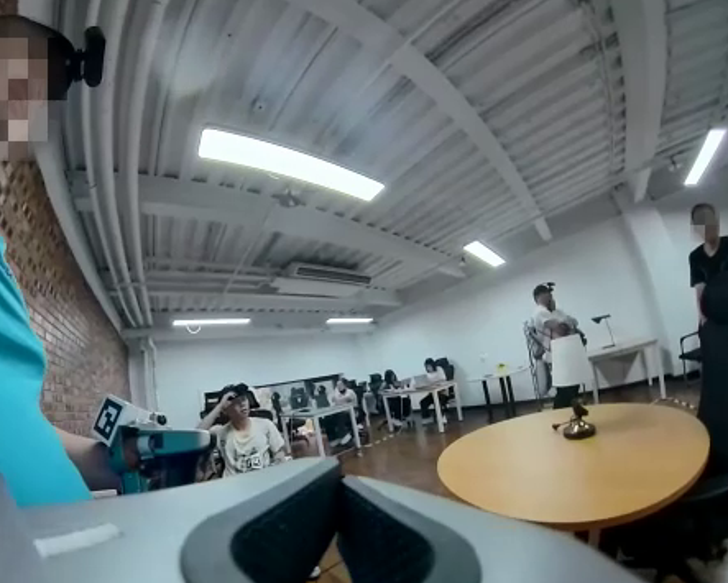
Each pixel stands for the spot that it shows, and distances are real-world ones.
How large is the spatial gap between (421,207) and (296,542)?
11.453 ft

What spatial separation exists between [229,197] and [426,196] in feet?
7.30

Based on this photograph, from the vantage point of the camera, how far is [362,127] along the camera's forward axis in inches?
82.92

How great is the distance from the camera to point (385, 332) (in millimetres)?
5281

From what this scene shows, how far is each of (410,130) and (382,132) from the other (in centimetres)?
25.8

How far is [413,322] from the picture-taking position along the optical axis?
5.16 metres

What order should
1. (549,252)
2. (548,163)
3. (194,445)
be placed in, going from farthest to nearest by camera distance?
1. (549,252)
2. (548,163)
3. (194,445)

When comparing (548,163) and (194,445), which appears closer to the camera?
(194,445)

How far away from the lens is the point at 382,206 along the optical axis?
3.12 metres

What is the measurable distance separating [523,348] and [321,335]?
3.73m

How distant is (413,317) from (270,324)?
2.88 m

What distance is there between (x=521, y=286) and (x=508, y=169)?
2362mm

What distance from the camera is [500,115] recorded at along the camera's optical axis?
2.17 meters

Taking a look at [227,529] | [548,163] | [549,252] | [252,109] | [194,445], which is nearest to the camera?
[227,529]

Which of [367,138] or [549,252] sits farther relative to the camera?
[549,252]

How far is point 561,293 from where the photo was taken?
375.8 cm

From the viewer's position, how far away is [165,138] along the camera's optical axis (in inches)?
61.91

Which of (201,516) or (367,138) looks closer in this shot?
(201,516)

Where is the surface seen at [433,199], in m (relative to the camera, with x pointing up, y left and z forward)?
(1.160, -0.868, 3.134)

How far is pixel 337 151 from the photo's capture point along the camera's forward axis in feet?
7.55

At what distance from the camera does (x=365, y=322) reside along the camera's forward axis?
5318 millimetres

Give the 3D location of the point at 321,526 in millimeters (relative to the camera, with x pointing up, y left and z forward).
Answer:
(-98, 16, 78)

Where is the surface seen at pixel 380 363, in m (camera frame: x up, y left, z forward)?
(-1.454, -0.348, 4.988)
